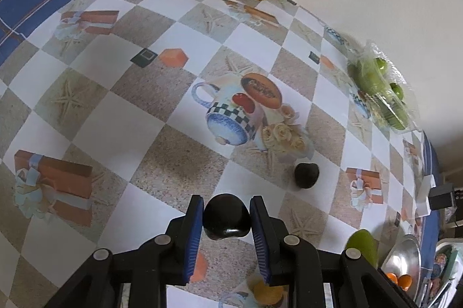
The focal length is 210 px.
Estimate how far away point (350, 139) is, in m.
0.249
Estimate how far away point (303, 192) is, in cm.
20.2
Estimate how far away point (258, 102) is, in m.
0.217
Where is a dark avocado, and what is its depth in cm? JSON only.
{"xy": [226, 221], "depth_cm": 10.5}
